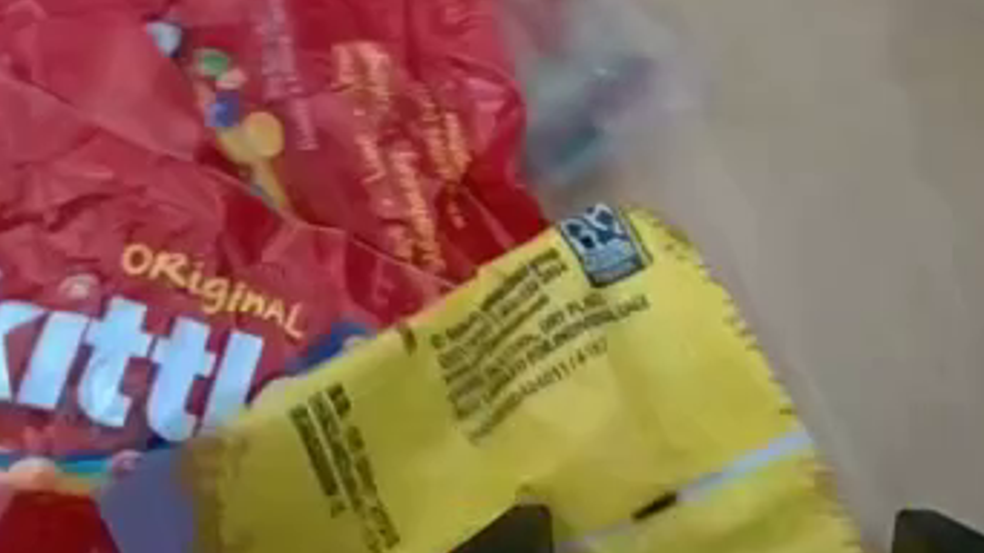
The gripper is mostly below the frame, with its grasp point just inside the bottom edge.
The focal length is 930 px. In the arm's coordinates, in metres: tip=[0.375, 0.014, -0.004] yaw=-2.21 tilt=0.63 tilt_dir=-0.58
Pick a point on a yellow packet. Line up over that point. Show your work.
Yellow packet: at (574, 542)
Going straight down, the gripper lands at: (720, 531)
Gap right in the image ≈ -0.015 m
Gap up in the image ≈ -0.003 m
Image right, in the arm's axes = (cos(yaw), sin(yaw)) = (cos(-2.21), sin(-2.21)) = (-0.597, -0.803)
Image up, in the arm's axes = (-sin(yaw), cos(yaw)) = (0.803, -0.597)
Move = gap right × image right + gap up × image up = -0.015 × (-0.597, -0.803) + (-0.003) × (0.803, -0.597) = (0.007, 0.014) m
Goal = tip + move = (0.375, 0.014) + (0.007, 0.014) = (0.382, 0.028) m
Distance to move = √(0.007² + 0.014²) = 0.016 m
Lined up to begin with (within 0.02 m)? 0.016 < 0.02, so yes
